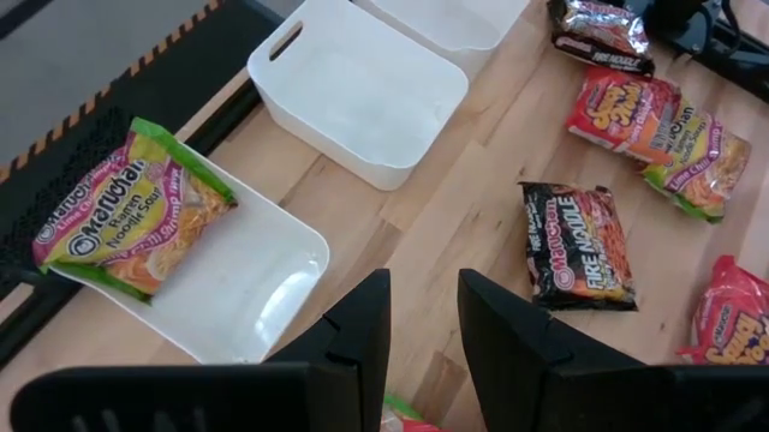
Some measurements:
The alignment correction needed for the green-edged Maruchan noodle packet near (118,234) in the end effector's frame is 23 cm left and 6 cm down.
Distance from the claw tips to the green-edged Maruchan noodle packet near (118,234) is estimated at 30 cm.
